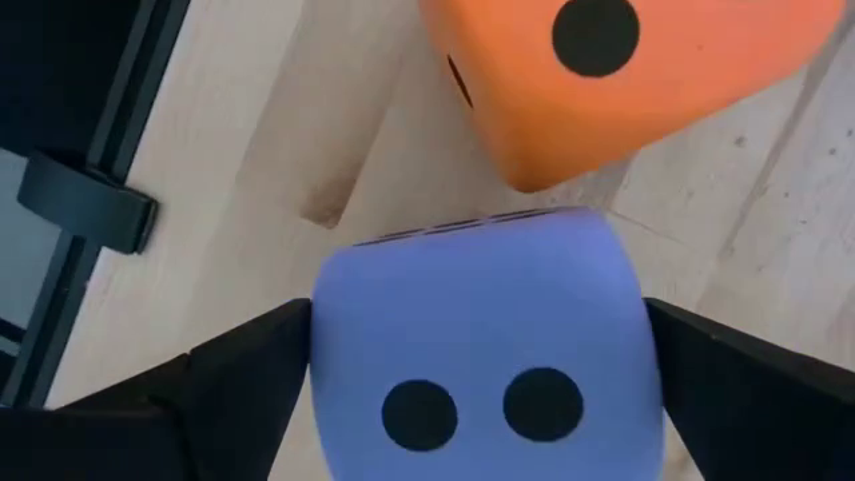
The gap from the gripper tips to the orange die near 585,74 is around 61mm.
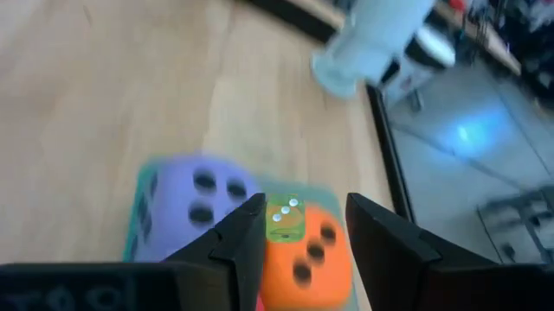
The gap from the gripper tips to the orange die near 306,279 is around 114mm.
